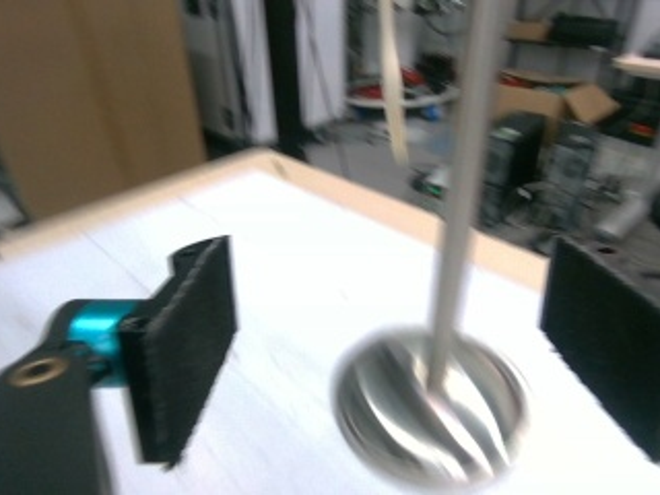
Question: Check which of the spot at pixel (184, 128) and the spot at pixel (17, 328) is farther from the camera.
Answer: The spot at pixel (184, 128).

Question: Check which of the spot at pixel (430, 454) and the spot at pixel (112, 100) is farther from the camera.
Answer: The spot at pixel (112, 100).

Question: Check which of the spot at pixel (130, 149) and the spot at pixel (372, 180) is farther from the camera.
Answer: The spot at pixel (372, 180).

Question: Distance of the spot at pixel (553, 450) from the lens, in centimeters? Don't use digits.
Answer: Twenty-nine centimetres.

